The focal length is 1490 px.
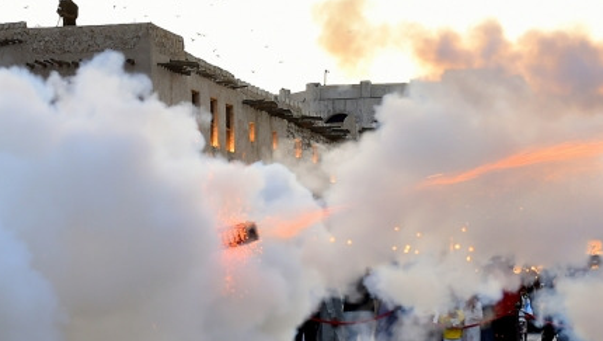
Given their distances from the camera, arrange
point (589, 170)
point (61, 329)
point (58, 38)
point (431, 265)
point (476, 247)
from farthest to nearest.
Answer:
point (58, 38) > point (431, 265) > point (476, 247) > point (589, 170) > point (61, 329)

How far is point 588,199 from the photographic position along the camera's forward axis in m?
15.8

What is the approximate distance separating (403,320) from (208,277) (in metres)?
12.7

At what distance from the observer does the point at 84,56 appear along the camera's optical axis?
43.0 metres

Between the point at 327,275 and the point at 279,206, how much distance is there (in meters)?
2.70

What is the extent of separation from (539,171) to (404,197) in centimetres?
179

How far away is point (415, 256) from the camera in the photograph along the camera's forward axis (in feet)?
68.6

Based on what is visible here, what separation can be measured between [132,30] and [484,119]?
28.9m

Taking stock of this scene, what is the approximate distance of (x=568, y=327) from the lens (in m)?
24.4

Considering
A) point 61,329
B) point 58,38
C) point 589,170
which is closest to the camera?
point 61,329

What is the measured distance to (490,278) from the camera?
79.7ft

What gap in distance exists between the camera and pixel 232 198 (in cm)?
1456

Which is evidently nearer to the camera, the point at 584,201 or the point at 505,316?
the point at 584,201

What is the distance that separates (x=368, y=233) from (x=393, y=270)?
165 inches

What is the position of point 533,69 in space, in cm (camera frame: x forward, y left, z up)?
(1467, -224, 98)

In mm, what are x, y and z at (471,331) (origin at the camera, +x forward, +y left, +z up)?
(25643, -2878, -2736)

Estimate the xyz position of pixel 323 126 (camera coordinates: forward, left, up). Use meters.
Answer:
(61.14, -0.88, 1.78)

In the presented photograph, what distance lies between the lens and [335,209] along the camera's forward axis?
17.4 metres

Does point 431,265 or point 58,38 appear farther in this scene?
point 58,38

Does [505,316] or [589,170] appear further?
[505,316]

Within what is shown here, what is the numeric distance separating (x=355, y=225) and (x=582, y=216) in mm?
2834

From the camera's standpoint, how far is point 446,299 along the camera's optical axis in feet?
78.3

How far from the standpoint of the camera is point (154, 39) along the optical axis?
43918 mm
